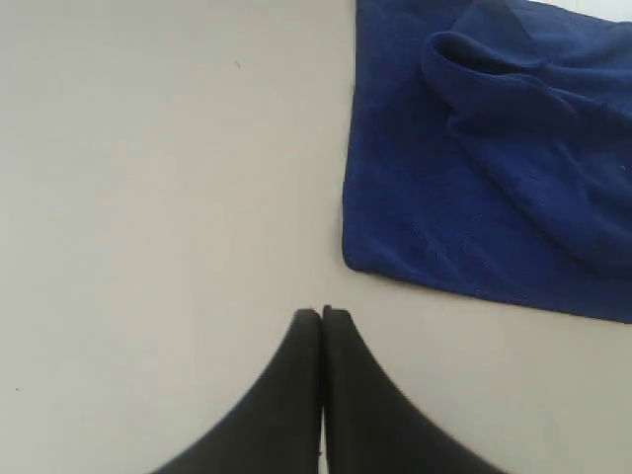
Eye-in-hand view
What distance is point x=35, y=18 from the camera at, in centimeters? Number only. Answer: 33.4
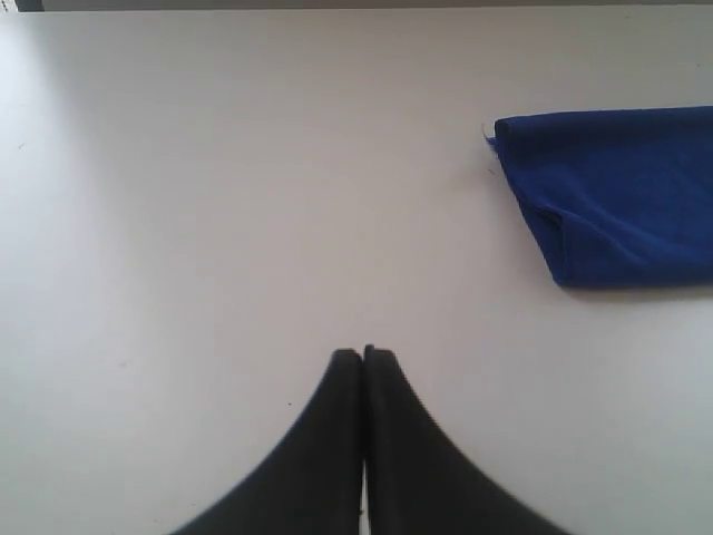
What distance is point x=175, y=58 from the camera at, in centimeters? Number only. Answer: 57.4
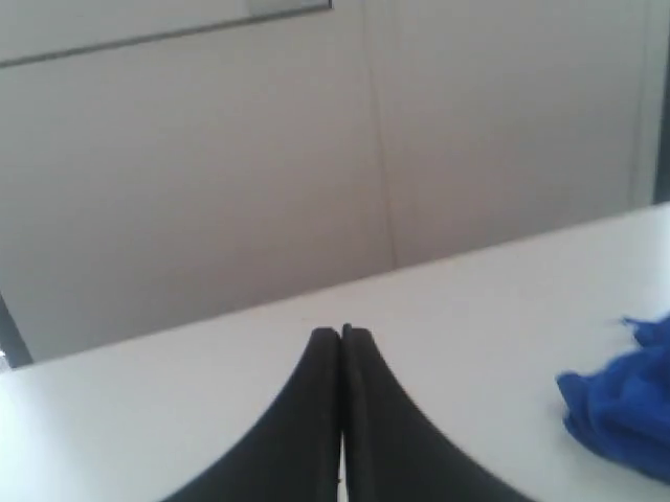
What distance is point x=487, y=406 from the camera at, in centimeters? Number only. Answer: 46.8
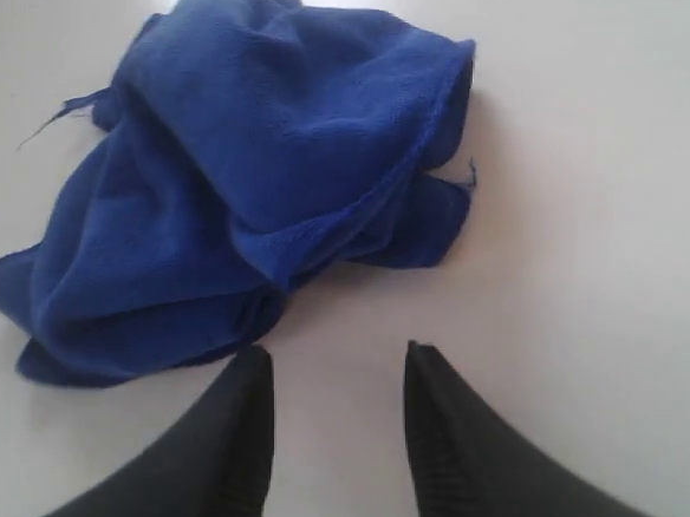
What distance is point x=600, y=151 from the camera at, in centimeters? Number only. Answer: 24.9
